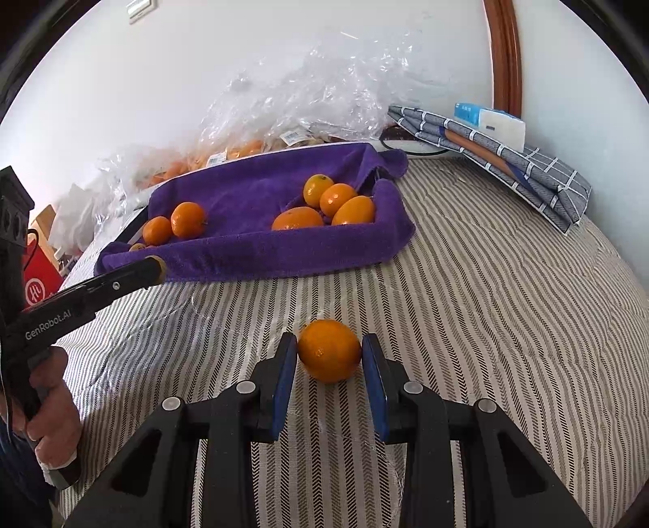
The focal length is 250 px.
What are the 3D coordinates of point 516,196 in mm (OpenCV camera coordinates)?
(247, -105, 246)

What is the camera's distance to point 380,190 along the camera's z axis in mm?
202

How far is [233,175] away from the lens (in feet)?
1.106

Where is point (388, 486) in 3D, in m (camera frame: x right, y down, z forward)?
(0.028, 0.099, 0.084)

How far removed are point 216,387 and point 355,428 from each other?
8.5 cm

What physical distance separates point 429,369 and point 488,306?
6.8 centimetres

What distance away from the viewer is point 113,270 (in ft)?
0.401

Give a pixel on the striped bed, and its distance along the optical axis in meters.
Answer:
(487, 292), 0.155 meters

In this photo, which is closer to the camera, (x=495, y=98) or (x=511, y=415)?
(x=511, y=415)

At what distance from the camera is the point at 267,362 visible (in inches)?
3.72

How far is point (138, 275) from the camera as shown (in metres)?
0.134

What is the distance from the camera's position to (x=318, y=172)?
308mm

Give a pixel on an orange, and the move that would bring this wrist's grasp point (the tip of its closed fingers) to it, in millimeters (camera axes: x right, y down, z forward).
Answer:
[330,349], offset (0, -2, -15)

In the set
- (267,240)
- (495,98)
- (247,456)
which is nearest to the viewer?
(247,456)

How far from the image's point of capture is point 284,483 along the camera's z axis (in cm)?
9.1

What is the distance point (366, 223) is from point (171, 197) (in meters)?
0.337

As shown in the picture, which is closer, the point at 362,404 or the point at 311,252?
the point at 362,404

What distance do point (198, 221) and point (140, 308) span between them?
11.0cm

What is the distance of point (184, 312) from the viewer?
18.1 cm
